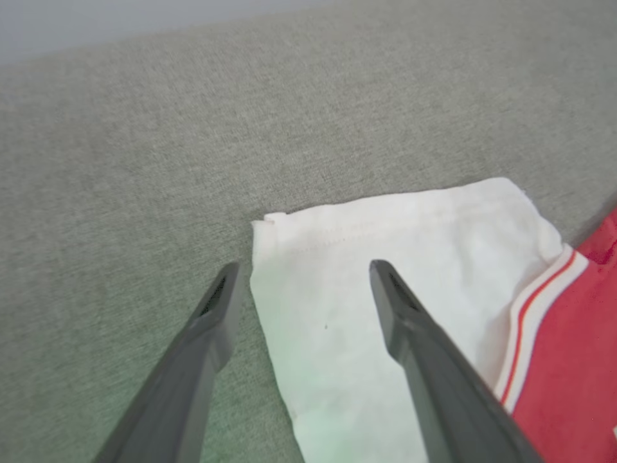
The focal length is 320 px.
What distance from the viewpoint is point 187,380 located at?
65 millimetres

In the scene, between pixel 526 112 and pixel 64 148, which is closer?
pixel 64 148

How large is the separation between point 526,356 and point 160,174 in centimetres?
20.0

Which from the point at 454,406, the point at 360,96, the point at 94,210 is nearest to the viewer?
the point at 454,406

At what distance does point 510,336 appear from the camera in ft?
0.504

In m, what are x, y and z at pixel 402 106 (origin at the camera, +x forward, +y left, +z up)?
(0.196, -0.059, 0.079)

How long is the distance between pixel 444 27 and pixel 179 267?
24.0 centimetres

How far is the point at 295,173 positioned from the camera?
17.1cm

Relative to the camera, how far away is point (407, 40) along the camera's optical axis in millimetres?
215

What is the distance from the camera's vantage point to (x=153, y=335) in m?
0.139

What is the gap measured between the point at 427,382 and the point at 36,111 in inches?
8.48

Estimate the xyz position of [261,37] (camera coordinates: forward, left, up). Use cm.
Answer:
(19.7, 3.0, 12.4)

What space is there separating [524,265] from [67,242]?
230 mm

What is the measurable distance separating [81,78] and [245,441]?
0.668 feet

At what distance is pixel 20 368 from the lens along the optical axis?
12.9cm

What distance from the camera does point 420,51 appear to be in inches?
8.43

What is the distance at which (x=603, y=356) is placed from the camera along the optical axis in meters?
0.162

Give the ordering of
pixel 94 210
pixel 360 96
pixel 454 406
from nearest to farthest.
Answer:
pixel 454 406 → pixel 94 210 → pixel 360 96

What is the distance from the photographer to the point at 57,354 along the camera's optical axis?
13.3 cm

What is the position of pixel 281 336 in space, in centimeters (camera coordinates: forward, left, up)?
(14.6, 1.2, -4.7)

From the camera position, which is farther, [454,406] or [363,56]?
[363,56]

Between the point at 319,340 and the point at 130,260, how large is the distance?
0.095 metres

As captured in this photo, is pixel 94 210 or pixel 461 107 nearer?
pixel 94 210
